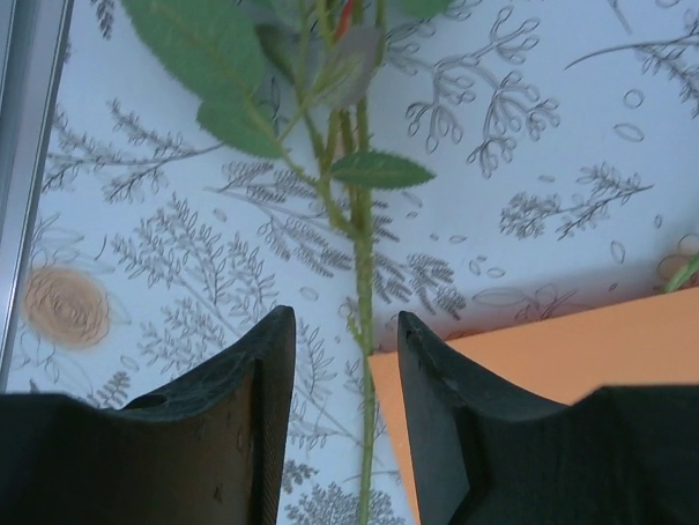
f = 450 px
Prompt: Which object has the greater depth, the spot at pixel (578, 5) or the printed cloth at (530, 214)?
[A] the spot at pixel (578, 5)
[B] the printed cloth at (530, 214)
Response: [B] the printed cloth at (530, 214)

Prompt: Depth to the spot at pixel (120, 174), please.
[A] 17.2 cm
[B] 11.4 cm
[C] 7.6 cm
Response: [A] 17.2 cm

Prompt: Find the depth of the spot at pixel (689, 97).
[A] 15.7 cm
[B] 8.4 cm
[C] 2.5 cm
[D] 4.5 cm
Response: [A] 15.7 cm

Prompt: Which would the camera see as farther away: the spot at pixel (265, 445) or the spot at pixel (281, 94)?
[A] the spot at pixel (281, 94)
[B] the spot at pixel (265, 445)
Response: [A] the spot at pixel (281, 94)

Prompt: If I'm looking through this camera, how far away is the spot at pixel (497, 83)?
[A] 7.4 cm
[B] 15.7 cm
Response: [B] 15.7 cm

Prompt: Find the depth of the spot at pixel (520, 30).
[A] 28.3 cm
[B] 4.3 cm
[C] 8.0 cm
[D] 15.1 cm
Response: [D] 15.1 cm

